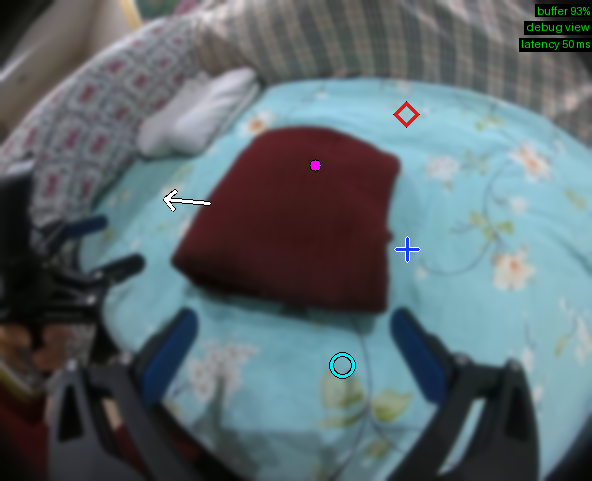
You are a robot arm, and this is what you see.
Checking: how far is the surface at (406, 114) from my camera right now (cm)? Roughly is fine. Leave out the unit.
34
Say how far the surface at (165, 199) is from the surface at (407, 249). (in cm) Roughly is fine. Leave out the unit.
43
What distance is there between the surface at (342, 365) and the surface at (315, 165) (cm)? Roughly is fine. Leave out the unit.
21
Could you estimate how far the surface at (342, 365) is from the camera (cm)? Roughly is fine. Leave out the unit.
17
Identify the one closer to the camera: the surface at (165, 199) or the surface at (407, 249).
surface at (407, 249)
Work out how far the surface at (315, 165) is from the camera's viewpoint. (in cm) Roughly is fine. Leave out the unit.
25
